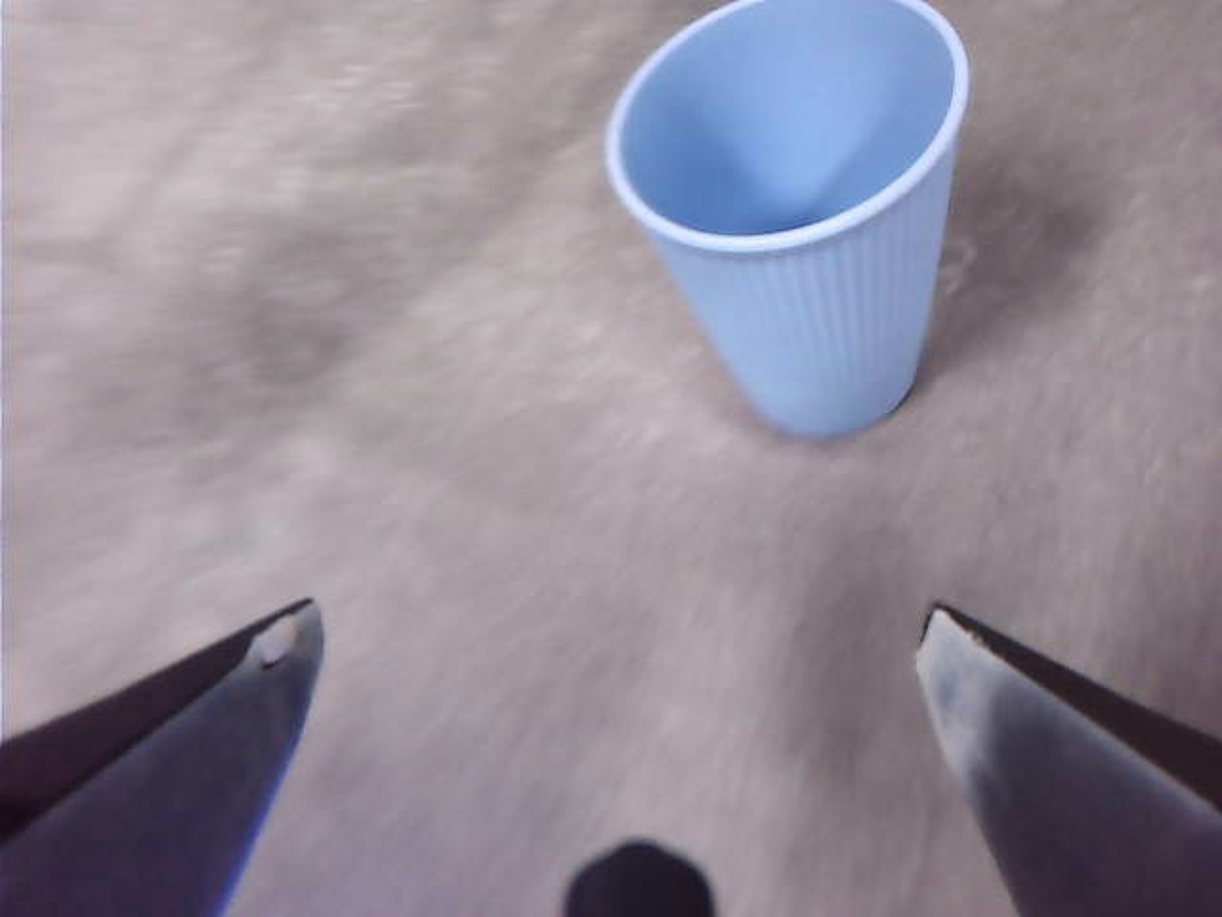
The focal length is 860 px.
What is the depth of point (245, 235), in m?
0.42
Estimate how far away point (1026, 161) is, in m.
0.30
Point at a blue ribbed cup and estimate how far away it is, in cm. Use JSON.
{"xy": [783, 134], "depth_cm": 24.6}
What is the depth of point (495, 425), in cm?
31.8
